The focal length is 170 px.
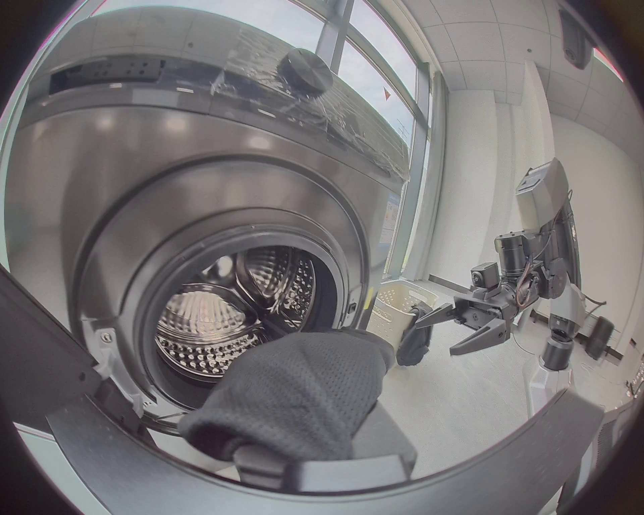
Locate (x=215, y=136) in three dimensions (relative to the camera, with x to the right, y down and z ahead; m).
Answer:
(-0.086, -0.099, 0.111)

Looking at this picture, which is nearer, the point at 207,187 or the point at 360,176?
the point at 207,187

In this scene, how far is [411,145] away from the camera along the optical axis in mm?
1599

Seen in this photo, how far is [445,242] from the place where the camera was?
1.929 metres

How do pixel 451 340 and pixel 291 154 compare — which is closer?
pixel 291 154

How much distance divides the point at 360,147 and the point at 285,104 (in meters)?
0.121

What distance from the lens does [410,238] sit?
194.8cm

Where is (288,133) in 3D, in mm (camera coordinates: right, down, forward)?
(-32, -122, 149)

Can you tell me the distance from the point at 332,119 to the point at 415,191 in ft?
6.527

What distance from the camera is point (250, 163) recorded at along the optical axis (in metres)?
0.141

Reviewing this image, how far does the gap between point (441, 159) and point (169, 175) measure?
103.06 inches

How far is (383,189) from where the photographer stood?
29.5 centimetres

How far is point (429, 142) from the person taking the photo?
1.650 m

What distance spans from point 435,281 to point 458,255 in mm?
467

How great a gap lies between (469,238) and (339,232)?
7.497 feet

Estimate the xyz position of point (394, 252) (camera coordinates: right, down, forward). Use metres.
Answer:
(0.875, -0.057, 1.989)

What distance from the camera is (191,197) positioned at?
0.394 feet

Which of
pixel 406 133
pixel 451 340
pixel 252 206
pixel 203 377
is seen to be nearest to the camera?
pixel 252 206

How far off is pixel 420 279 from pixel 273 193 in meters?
2.398

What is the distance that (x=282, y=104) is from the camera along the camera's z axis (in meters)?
0.130

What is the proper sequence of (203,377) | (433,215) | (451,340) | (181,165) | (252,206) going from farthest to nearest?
(433,215) > (451,340) > (203,377) > (252,206) > (181,165)

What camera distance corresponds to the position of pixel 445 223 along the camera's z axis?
6.224 ft

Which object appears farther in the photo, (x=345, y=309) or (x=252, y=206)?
(x=345, y=309)
